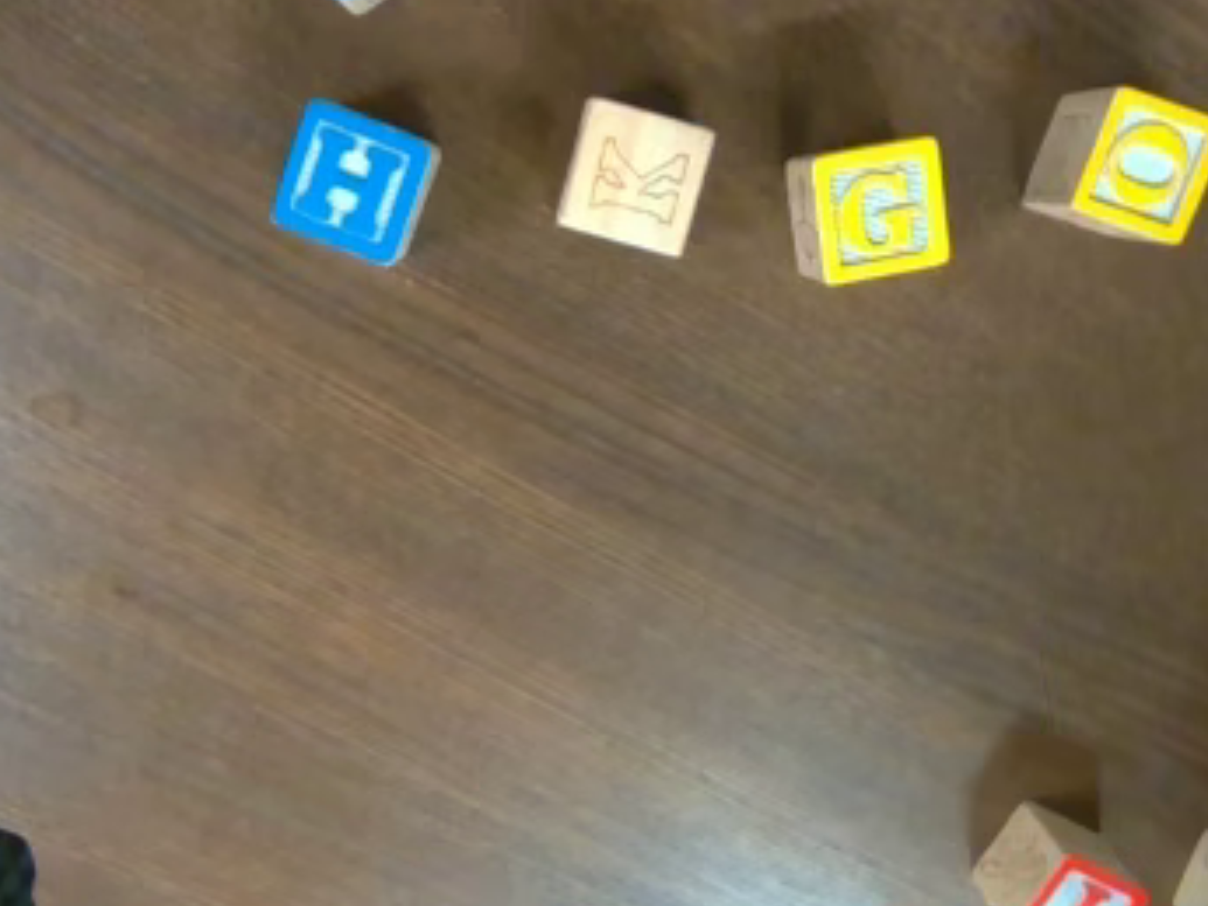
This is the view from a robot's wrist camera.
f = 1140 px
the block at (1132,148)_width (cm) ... 3.9
